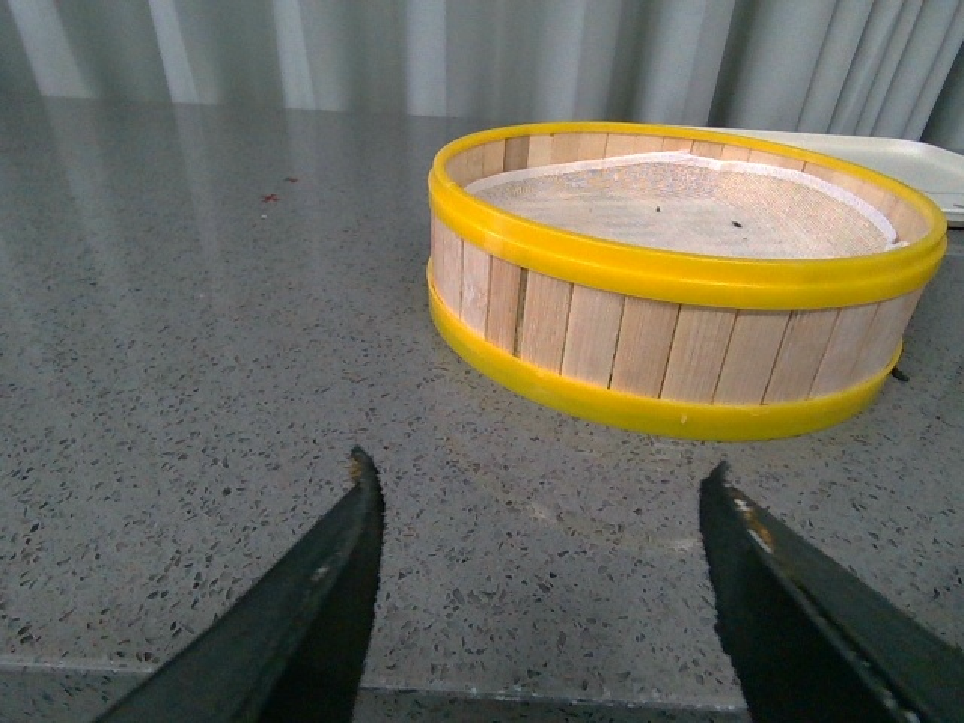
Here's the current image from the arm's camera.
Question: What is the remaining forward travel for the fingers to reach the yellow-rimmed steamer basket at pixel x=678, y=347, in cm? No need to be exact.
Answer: Approximately 10 cm.

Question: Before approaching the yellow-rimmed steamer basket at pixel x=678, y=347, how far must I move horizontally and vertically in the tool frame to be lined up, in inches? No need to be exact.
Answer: Shift 2 in right and 1 in down.

